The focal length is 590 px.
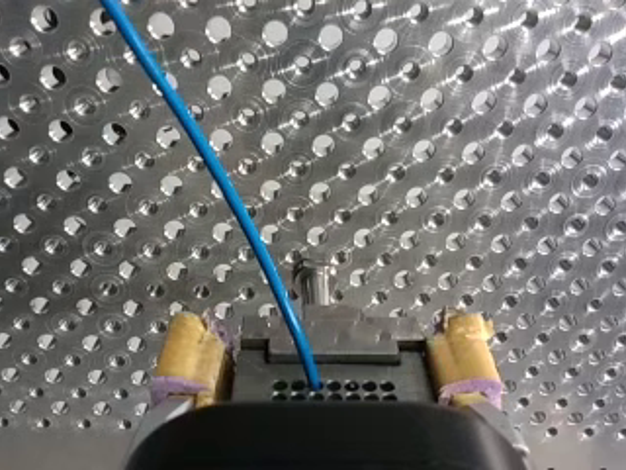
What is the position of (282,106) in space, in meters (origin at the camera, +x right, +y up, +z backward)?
(-0.012, 0.050, -0.232)

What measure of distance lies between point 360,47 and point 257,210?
78 millimetres

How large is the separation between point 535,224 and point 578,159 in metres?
0.032

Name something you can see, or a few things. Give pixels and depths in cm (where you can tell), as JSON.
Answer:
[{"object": "black connector", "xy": [358, 378]}, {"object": "short metal stub", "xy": [313, 284], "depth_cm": 25.4}, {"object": "blue cable", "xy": [216, 177]}]

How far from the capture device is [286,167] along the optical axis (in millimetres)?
243

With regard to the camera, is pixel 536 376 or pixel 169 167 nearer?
pixel 169 167

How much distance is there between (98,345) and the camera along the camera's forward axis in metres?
0.282

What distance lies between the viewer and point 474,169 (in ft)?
0.809

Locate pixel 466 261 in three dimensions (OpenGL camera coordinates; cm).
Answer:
(7.0, -1.2, -26.7)

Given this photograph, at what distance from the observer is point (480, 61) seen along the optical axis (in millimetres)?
227

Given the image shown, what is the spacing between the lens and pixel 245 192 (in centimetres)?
24.7

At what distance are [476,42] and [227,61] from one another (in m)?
0.093

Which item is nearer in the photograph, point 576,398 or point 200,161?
point 200,161

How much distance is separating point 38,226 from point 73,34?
3.25 inches

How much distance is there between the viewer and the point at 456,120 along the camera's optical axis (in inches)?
9.32

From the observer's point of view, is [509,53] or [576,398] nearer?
[509,53]

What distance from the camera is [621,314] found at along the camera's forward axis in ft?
0.929

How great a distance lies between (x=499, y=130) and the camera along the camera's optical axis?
23.9 centimetres
